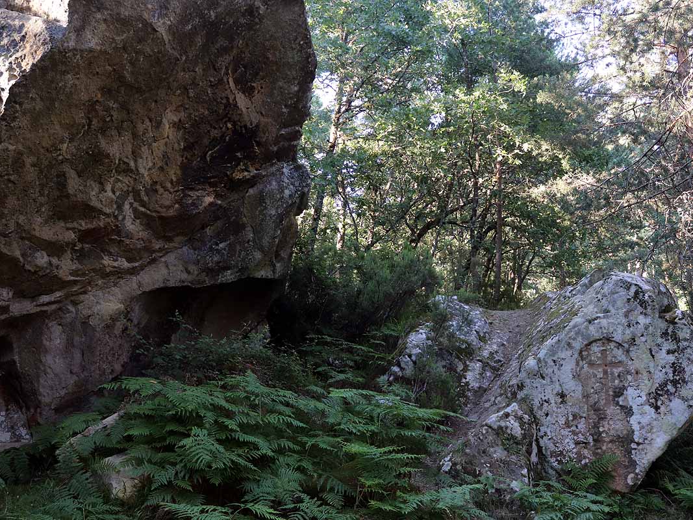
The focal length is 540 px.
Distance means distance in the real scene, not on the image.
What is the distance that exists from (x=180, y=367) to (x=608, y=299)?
4.71m

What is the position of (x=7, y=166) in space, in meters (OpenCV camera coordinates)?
(-2.84, -0.78, 4.58)

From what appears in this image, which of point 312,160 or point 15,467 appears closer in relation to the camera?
point 15,467

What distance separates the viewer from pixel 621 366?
17.4 feet

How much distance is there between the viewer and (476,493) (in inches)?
177

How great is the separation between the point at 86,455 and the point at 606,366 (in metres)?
4.71

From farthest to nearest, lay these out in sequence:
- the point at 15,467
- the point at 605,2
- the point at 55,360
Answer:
the point at 605,2, the point at 55,360, the point at 15,467

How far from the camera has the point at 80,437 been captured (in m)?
4.14

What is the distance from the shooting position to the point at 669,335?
5.35m

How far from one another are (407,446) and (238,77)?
4.40 meters

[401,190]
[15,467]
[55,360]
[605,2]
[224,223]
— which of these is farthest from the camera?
[401,190]

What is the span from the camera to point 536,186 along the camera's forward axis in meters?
12.3

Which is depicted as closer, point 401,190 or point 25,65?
point 25,65

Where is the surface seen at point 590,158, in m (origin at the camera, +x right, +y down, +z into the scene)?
(5.79, -2.40, 12.66)

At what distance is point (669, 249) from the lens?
32.8ft

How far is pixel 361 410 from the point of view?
4.69m

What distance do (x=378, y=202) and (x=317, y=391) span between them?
7.48 meters

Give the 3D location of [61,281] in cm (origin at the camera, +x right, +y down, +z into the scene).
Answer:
(-286, 21, 548)

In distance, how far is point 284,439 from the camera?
4207mm

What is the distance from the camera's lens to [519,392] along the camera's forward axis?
18.1 ft

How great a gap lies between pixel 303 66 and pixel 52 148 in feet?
9.95

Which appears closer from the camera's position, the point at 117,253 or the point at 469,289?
the point at 117,253

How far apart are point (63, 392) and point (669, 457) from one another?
6.36m
